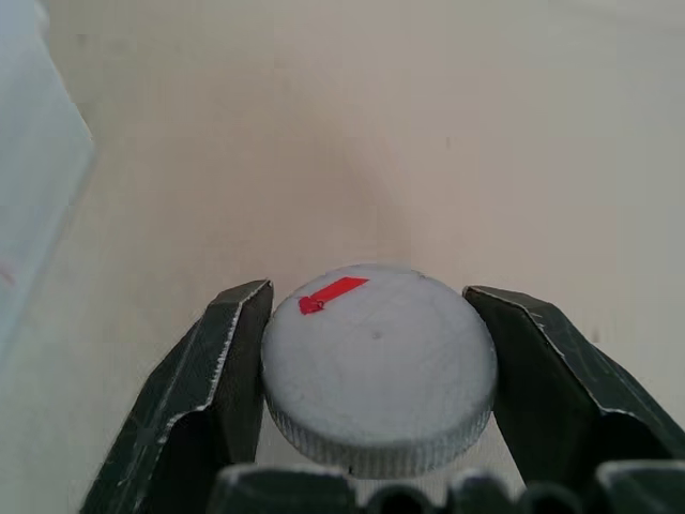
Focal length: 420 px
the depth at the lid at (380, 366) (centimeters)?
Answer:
It's about 7.5cm away.
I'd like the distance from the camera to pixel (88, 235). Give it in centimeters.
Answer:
Pixel (88, 235) sits about 13.4cm away.
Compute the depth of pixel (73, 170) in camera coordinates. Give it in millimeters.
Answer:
Around 144mm.
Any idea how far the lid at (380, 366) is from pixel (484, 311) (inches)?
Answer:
Roughly 1.0in in a straight line.
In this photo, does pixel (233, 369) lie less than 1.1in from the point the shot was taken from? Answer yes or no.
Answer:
no
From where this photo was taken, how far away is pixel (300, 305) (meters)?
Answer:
Around 0.086m.
